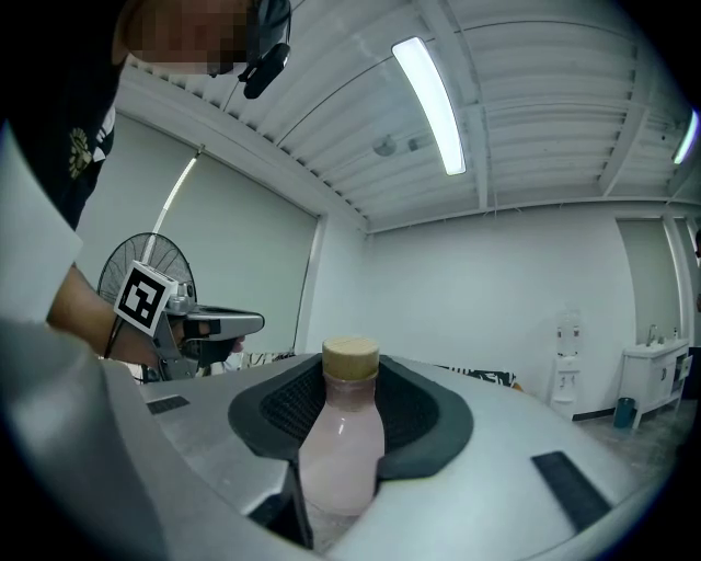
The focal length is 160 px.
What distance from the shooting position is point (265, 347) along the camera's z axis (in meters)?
1.792

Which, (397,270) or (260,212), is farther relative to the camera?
(397,270)

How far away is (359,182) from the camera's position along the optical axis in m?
2.099

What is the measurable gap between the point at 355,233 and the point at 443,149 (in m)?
1.955

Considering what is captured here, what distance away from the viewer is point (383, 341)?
2.456 m

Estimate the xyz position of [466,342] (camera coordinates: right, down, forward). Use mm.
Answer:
(1449, 815, 1756)

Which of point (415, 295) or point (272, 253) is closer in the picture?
point (272, 253)

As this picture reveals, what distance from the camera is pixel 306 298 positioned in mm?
2193

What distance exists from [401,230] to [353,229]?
0.849m

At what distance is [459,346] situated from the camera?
178.8 centimetres

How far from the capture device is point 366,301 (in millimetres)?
2839

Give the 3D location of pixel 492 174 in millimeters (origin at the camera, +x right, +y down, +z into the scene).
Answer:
(1718, -1244, 1447)

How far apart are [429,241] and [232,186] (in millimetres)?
2772

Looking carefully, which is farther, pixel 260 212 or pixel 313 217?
pixel 313 217

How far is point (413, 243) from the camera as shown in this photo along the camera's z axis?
2583 mm

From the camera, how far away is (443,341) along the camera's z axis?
6.366 ft

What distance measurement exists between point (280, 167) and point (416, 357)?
117.63 inches
